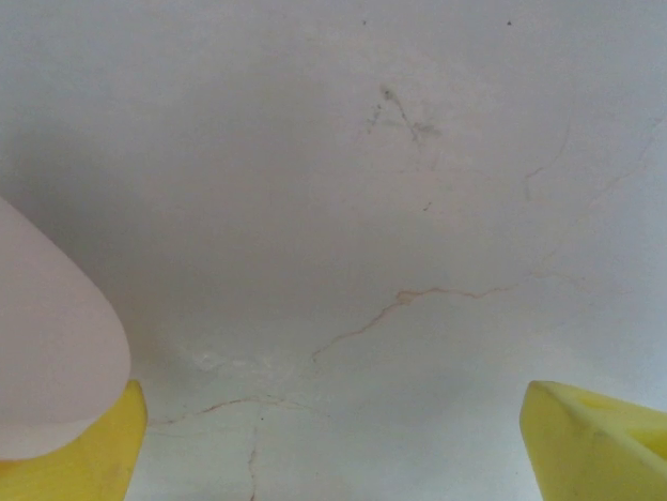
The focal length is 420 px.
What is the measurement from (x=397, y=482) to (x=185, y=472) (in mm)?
64

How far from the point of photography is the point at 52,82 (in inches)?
3.38

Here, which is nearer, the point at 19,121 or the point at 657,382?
the point at 19,121

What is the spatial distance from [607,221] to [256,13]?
10.5 centimetres

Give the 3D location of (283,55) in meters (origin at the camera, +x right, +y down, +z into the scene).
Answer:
(-0.011, -0.043, 0.092)

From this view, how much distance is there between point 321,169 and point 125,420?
6.9cm

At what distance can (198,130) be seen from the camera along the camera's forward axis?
9.3 cm

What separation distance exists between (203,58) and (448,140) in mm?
59

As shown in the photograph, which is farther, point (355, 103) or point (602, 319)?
point (602, 319)

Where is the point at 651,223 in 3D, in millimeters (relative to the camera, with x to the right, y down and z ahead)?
(90, -8, 118)

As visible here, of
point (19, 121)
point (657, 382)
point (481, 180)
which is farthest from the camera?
point (657, 382)

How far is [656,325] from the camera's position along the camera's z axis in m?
0.129

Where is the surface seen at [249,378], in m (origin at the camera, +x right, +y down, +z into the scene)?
(-0.022, 0.034, 0.112)

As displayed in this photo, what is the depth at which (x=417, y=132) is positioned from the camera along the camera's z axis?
10.1 centimetres

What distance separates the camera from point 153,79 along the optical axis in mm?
89

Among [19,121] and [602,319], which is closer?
[19,121]

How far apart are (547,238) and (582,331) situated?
0.109 ft

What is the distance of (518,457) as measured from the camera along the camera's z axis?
0.443 feet

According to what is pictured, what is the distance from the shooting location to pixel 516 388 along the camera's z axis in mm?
127

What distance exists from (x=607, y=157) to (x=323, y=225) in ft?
0.253

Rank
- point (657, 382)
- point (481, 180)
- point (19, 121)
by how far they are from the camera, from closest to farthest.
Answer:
point (19, 121) → point (481, 180) → point (657, 382)

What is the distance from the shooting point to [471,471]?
0.133 meters

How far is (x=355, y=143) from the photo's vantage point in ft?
0.326
